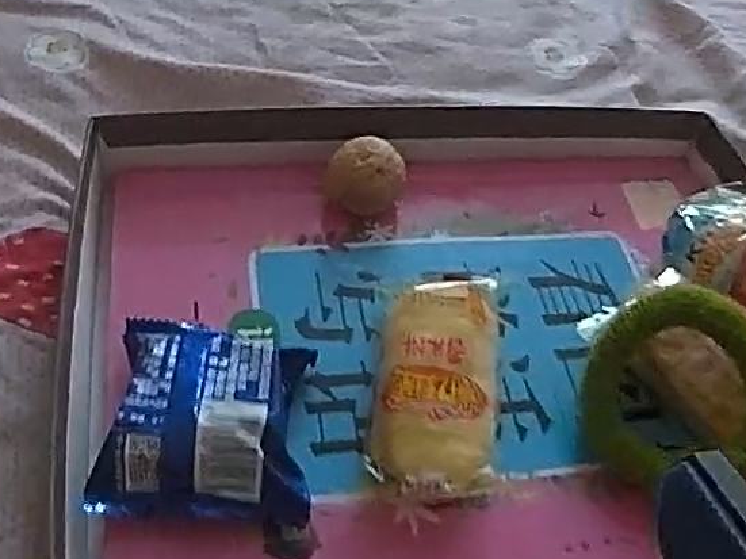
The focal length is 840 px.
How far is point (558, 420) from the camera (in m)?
0.30
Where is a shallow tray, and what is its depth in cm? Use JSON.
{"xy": [75, 316], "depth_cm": 29.3}
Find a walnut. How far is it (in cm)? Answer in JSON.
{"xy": [364, 176], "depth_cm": 35.6}
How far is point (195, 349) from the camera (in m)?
0.29
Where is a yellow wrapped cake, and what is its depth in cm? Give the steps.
Location: (437, 386)
Edges: (376, 388), (498, 390)
Span in pixels = √((498 - 376)² + (390 - 388)²) = 122 px
Physical span ≈ 4.2 cm
Distance from the camera = focal length × physical span / span in pixels = 840 × 4.2 / 122 = 28.9 cm
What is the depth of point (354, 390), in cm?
30.8
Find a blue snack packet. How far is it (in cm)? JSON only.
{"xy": [199, 422], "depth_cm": 26.3}
